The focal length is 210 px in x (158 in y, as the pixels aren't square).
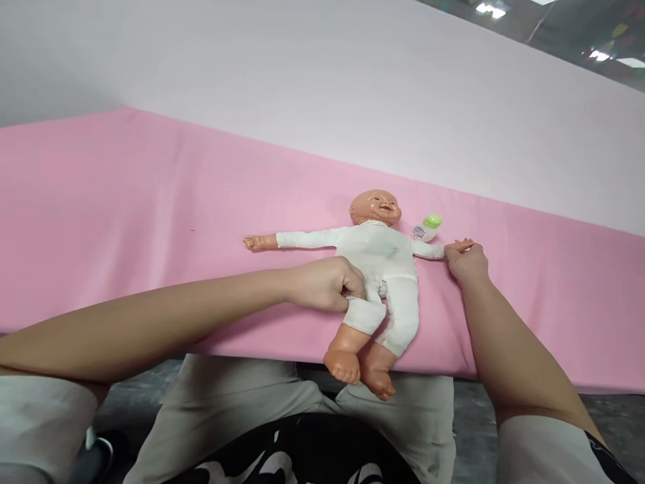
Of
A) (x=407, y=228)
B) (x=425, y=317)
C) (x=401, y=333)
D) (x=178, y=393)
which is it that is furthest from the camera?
(x=407, y=228)

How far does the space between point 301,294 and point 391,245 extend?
0.682 ft

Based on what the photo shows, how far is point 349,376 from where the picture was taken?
221 mm

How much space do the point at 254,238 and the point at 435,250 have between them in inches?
15.12

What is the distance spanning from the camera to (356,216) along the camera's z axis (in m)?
0.468

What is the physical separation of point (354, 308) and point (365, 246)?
0.162 metres

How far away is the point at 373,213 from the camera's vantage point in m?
0.427

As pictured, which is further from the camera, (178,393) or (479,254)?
(178,393)

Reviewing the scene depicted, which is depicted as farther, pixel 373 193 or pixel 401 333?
pixel 373 193

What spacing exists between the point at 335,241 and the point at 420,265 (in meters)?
0.206

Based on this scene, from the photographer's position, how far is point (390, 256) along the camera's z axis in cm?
37.2

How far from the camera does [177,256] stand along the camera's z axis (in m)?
0.441

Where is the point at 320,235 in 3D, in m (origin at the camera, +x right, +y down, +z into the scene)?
(0.001, -0.017, 0.451)

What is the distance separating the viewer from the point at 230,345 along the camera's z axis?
0.327 meters

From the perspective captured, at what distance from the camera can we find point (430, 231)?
1.521 feet

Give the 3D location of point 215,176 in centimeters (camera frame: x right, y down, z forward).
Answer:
(-25.2, -21.4, 61.2)

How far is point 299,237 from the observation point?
1.440 feet

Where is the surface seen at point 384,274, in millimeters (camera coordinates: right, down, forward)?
(108, 76, 350)

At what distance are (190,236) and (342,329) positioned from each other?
14.57 inches

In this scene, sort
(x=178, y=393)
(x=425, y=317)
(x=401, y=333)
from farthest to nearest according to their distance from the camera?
(x=178, y=393), (x=425, y=317), (x=401, y=333)

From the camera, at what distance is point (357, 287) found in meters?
0.288

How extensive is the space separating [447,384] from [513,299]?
0.924ft
